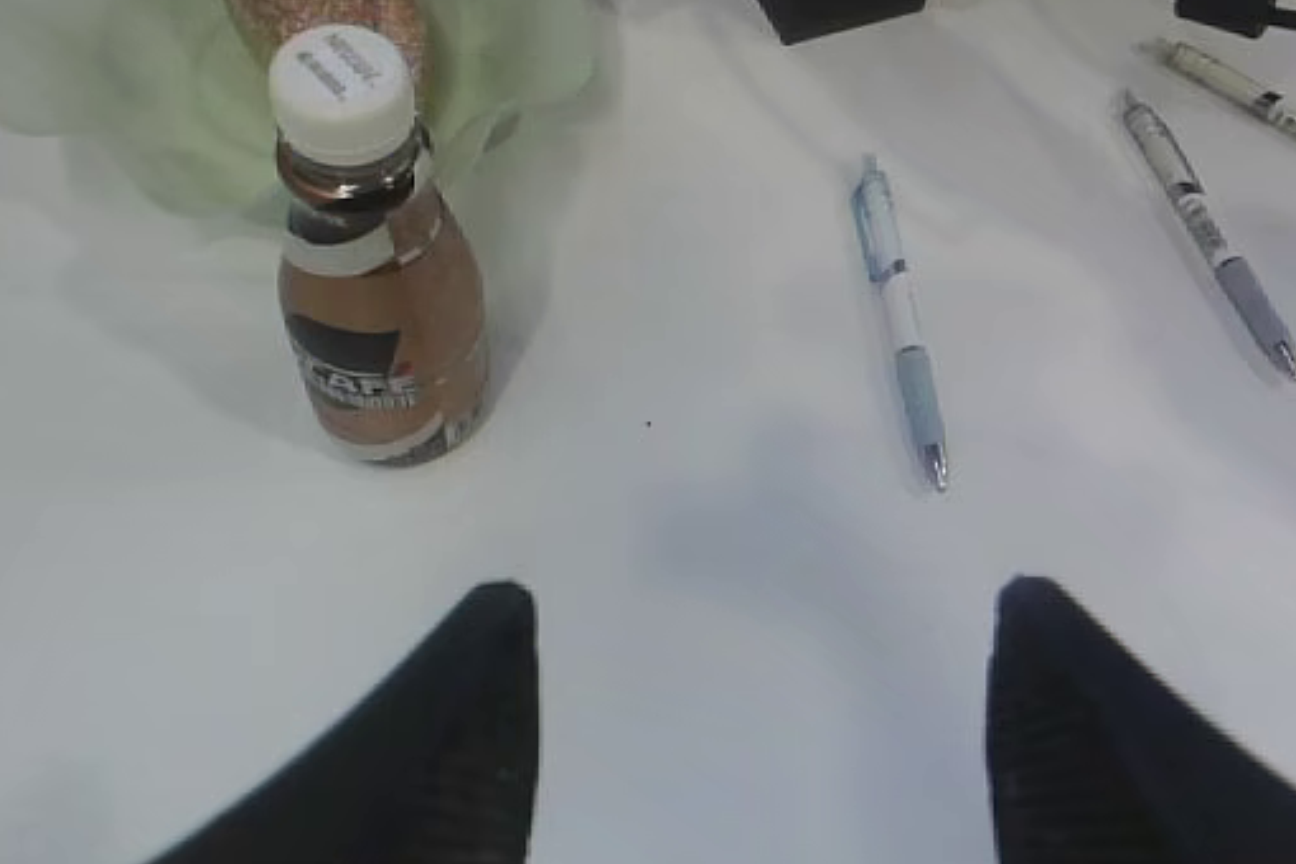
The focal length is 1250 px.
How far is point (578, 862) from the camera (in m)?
0.364
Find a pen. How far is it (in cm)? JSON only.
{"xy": [1160, 151], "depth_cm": 53.5}
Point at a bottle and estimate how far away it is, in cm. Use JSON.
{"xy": [379, 293], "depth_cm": 33.8}
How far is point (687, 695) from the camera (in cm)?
39.3
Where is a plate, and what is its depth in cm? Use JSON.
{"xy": [105, 39], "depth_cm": 47.5}
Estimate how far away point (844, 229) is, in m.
0.496
